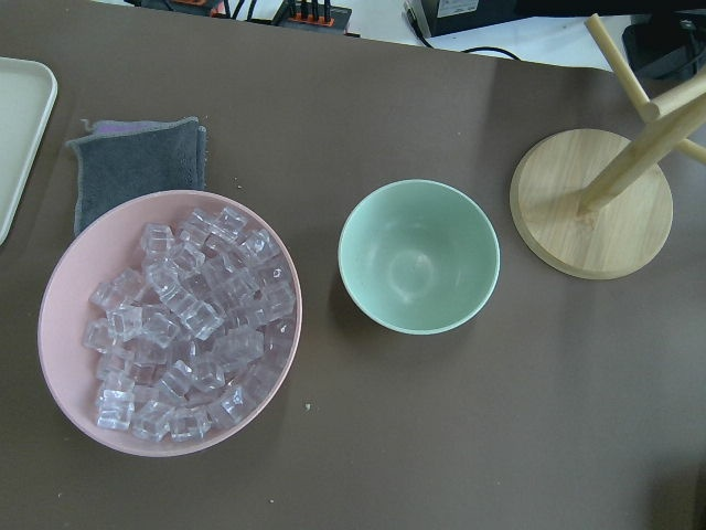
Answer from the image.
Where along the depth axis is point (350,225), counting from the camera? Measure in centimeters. 43.6 cm
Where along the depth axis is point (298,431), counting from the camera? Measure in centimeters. 44.7 cm
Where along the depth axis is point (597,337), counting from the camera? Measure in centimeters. 46.0 cm
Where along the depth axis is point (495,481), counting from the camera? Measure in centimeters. 43.1 cm
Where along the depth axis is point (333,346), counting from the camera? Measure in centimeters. 46.6 cm
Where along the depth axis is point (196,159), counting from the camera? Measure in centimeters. 50.9 cm
